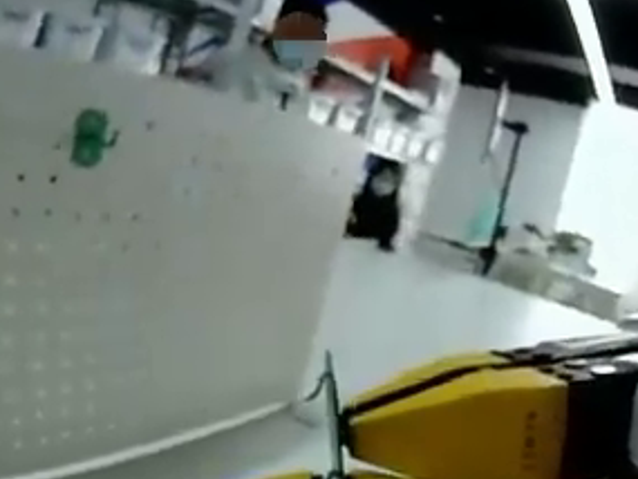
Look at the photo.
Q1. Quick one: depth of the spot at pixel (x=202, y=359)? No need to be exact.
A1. ~0.48 m

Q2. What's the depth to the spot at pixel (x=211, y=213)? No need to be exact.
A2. ~0.44 m

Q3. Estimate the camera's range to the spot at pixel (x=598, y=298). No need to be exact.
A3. ~2.86 m

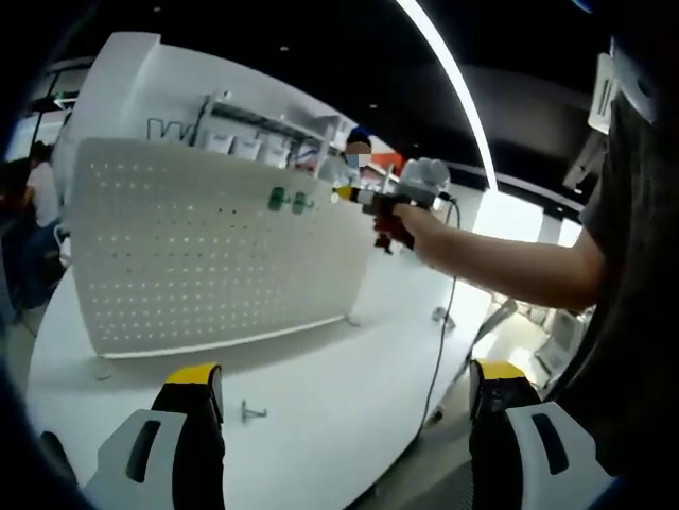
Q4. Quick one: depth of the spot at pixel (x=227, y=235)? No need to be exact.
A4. ~0.35 m

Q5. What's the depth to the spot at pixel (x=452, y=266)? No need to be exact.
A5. ~0.28 m

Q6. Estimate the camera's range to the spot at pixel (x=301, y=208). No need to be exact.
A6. ~0.44 m

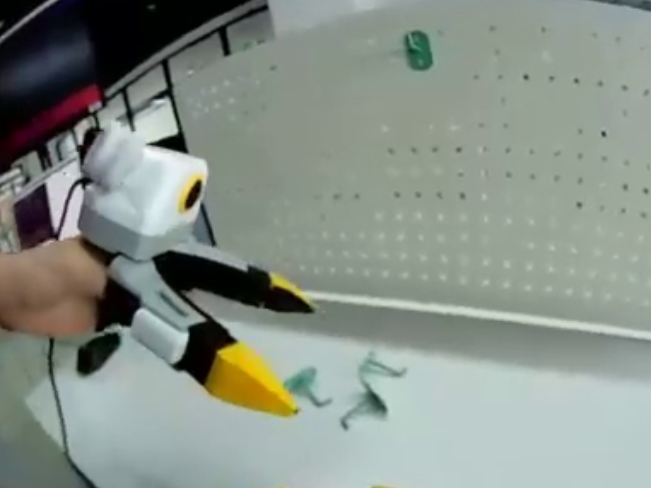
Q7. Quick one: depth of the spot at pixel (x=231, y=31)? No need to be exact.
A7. ~3.51 m

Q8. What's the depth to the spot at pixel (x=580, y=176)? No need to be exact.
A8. ~0.30 m

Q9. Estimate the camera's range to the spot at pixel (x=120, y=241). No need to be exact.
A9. ~0.19 m

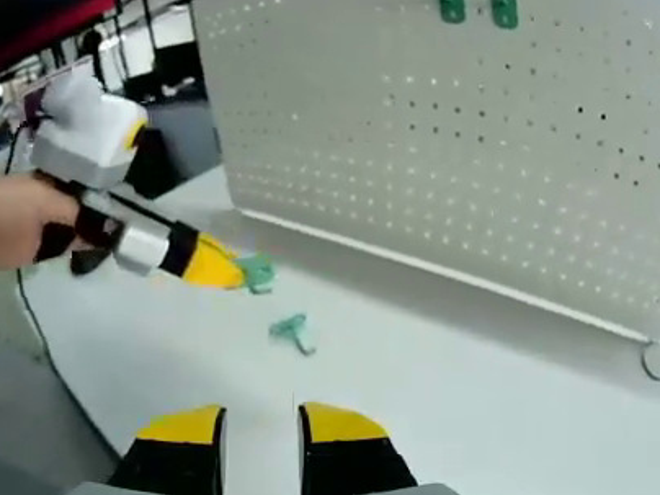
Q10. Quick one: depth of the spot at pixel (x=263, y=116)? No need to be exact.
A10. ~0.45 m

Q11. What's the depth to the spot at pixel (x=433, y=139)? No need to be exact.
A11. ~0.35 m

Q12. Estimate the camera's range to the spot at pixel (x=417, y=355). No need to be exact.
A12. ~0.33 m

